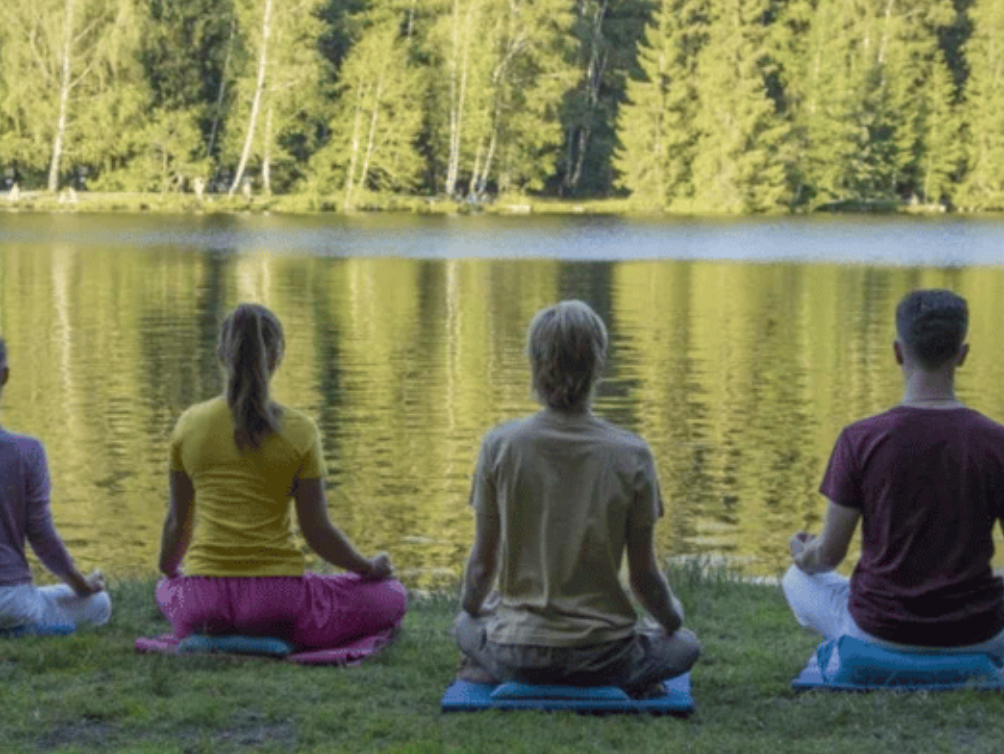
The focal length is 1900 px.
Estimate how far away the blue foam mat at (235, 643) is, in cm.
636.3
